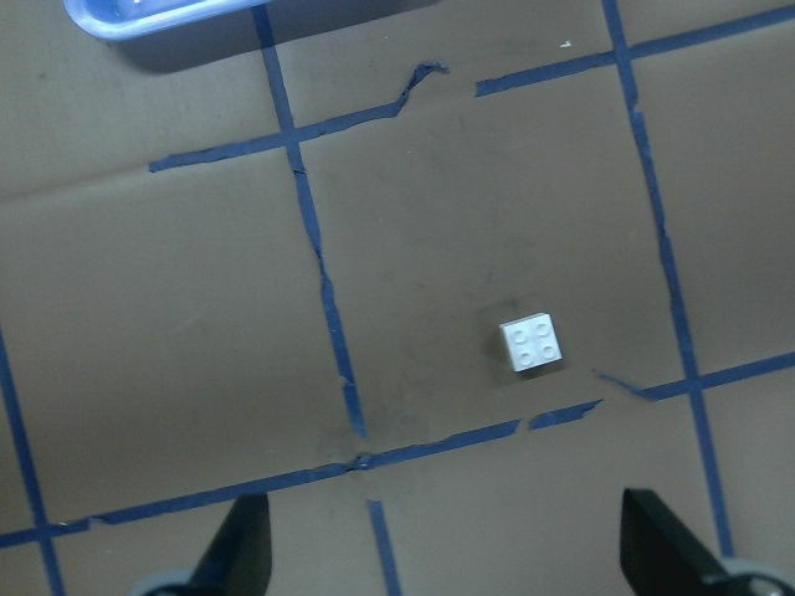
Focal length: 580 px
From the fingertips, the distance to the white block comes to 0.242 metres.
